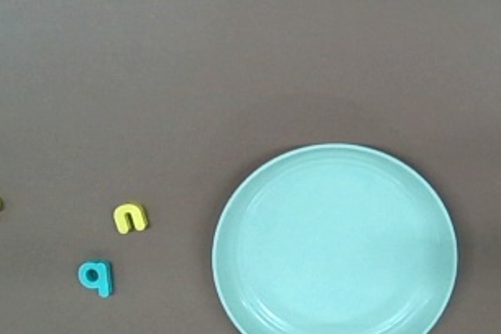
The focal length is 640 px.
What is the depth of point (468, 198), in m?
0.526
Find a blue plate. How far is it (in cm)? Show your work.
Location: (334, 254)
Edge pixels: (212, 258), (455, 258)
Apparent span = 455 − 212 = 243 px
Physical span ≈ 19.8 cm
Distance from the camera = focal length × physical span ÷ apparent span = 640 × 19.8 ÷ 243 = 52.1 cm
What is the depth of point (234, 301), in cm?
52.9
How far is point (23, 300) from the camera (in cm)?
54.9
